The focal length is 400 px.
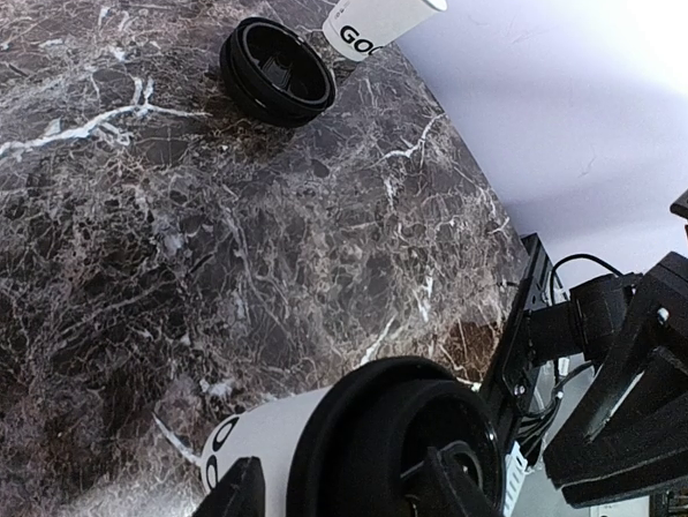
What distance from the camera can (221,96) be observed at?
25.3cm

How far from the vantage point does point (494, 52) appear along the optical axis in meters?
0.49

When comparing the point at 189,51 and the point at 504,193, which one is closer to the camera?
the point at 189,51

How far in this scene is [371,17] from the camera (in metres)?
0.33

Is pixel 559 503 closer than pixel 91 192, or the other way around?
pixel 91 192

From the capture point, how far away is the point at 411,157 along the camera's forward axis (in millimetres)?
393

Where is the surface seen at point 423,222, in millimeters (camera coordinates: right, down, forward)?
(74, -34, 365)

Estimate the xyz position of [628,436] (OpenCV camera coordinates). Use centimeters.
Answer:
(8.7, 5.3, 9.0)

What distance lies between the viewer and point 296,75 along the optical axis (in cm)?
28.4

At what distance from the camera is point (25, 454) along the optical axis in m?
0.12

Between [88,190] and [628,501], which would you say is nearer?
[88,190]

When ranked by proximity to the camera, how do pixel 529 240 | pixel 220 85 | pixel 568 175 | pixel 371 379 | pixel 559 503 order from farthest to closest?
pixel 529 240, pixel 568 175, pixel 559 503, pixel 220 85, pixel 371 379

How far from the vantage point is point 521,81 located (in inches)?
19.15

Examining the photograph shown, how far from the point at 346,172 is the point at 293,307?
0.13m

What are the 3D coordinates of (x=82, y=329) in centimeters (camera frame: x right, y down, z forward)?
(-12.0, 3.2, 15.2)

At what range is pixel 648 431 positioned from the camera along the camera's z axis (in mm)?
85

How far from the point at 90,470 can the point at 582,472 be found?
19.2 cm

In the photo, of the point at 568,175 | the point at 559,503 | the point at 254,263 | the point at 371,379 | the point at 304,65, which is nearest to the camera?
the point at 371,379

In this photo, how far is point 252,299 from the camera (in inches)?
8.66

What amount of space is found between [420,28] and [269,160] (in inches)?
16.27

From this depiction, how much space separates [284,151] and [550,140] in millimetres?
426

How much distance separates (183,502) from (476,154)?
0.58m

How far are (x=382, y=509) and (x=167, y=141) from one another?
21.8 cm
